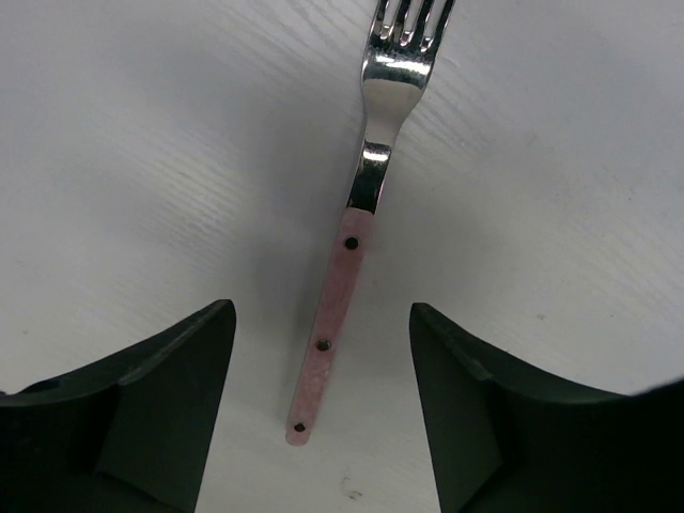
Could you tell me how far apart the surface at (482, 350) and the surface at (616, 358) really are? About 13.2 cm apart.
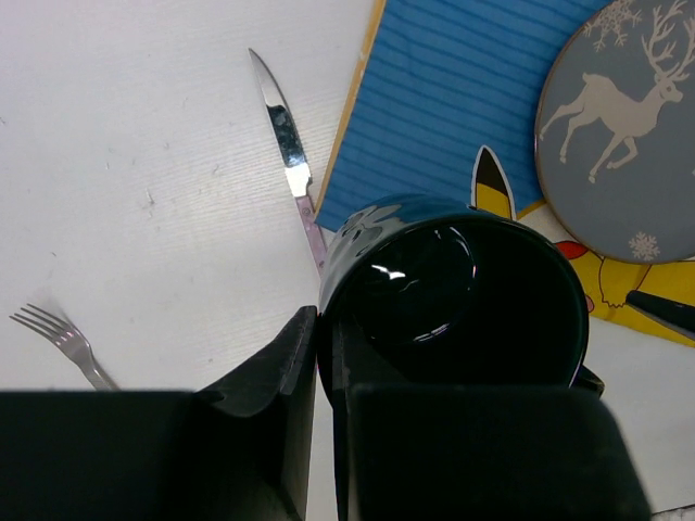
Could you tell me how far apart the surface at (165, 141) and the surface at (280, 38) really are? About 12.1 cm apart.
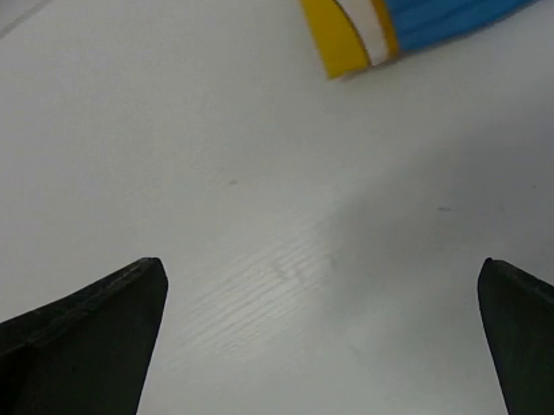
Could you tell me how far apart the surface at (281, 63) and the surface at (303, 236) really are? About 10.0 cm apart.
